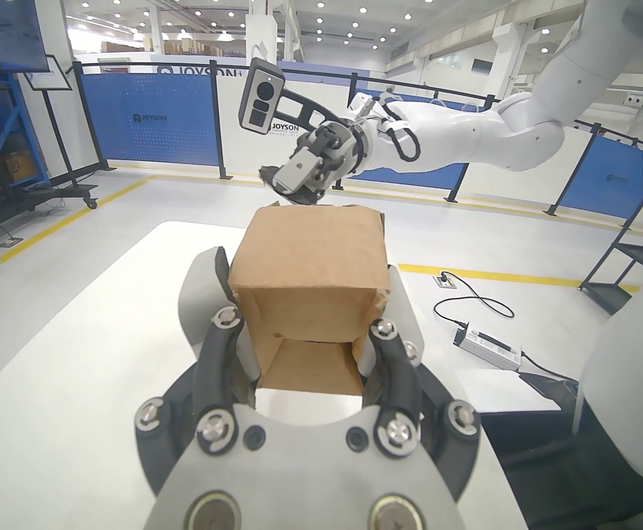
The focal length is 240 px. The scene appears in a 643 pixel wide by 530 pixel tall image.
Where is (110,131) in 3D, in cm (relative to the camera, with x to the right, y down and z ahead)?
(-230.5, -162.1, 265.3)

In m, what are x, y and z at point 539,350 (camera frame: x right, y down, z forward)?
(1.201, 0.417, 1.167)

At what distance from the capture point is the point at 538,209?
309.4 centimetres

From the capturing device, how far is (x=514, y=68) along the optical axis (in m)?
3.79

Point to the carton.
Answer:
[310,251]

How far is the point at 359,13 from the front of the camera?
5.03 meters

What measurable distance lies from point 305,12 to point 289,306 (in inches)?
302.52

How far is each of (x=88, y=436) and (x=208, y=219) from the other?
6.527 feet

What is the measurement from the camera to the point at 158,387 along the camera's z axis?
0.28 meters

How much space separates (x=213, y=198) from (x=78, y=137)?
1.77 meters

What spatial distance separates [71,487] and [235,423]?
10.87 inches

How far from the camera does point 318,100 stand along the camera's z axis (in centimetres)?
244.7

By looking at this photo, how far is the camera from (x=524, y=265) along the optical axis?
1843mm

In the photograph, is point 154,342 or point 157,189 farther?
point 157,189

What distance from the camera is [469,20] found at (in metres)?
4.15

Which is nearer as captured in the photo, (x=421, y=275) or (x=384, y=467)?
(x=384, y=467)

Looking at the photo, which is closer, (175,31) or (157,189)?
(157,189)

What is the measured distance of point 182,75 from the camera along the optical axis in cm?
233.4
